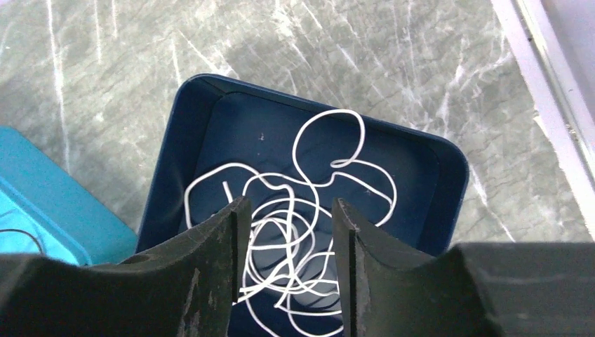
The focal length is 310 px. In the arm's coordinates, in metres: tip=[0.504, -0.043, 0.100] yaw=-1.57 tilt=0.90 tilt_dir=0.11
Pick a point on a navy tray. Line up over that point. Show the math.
Navy tray: pixel (236, 121)
Spot straight below the gripper: (311, 193)
Error right in the image ≈ -0.060 m
Error up in the image ≈ 0.057 m
Image right, in the arm's axes = (cos(yaw), sin(yaw)) = (cos(-1.57), sin(-1.57)) = (0.001, -1.000)
Image up, in the arm's axes = (-sin(yaw), cos(yaw)) = (1.000, 0.001)
Move = error right × image right + error up × image up = -0.060 × (0.001, -1.000) + 0.057 × (1.000, 0.001) = (0.057, 0.060) m
New position = tip + move = (0.504, -0.043) + (0.057, 0.060) = (0.561, 0.017) m
Distance to move = √(0.057² + 0.060²) = 0.083 m
Lined up before the move (within 0.02 m)? 0.083 ≥ 0.02, so no
